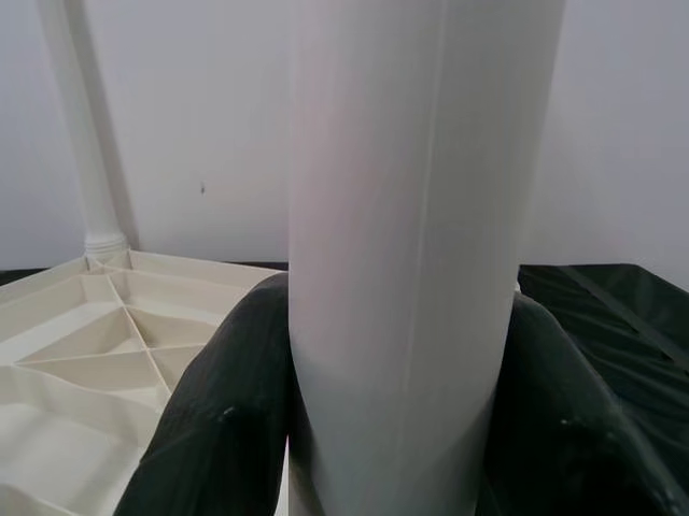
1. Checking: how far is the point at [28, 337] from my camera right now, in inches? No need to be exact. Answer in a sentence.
The camera is separated from the point at [28, 337] by 17 inches.
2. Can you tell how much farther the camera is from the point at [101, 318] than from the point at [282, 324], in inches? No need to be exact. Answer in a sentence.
The difference in camera distance, the point at [101, 318] minus the point at [282, 324], is 14 inches.
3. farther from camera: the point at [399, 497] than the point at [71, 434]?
no
